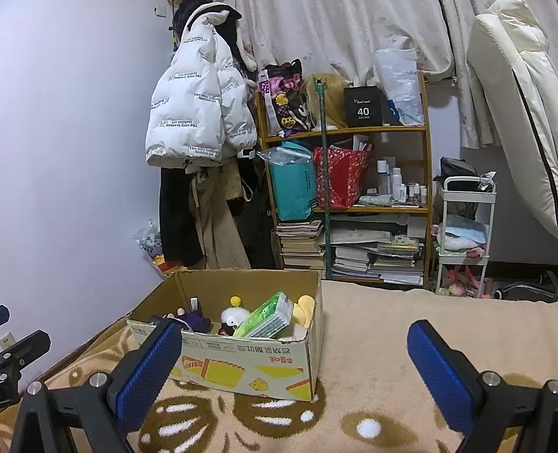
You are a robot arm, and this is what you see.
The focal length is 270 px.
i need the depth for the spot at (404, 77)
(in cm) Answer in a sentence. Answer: The depth is 83.3 centimetres.
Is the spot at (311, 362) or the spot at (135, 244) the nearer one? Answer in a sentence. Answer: The spot at (311, 362) is nearer the lens.
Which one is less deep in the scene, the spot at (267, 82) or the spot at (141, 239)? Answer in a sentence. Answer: It's the spot at (267, 82).
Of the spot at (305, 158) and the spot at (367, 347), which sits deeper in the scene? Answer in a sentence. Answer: That would be the spot at (305, 158).
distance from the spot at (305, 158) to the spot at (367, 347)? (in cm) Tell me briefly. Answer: Close to 83.5 centimetres.
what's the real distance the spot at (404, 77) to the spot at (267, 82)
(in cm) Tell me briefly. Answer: ~54.6 centimetres
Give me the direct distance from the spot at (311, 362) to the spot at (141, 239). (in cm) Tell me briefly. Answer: About 114.9 centimetres.
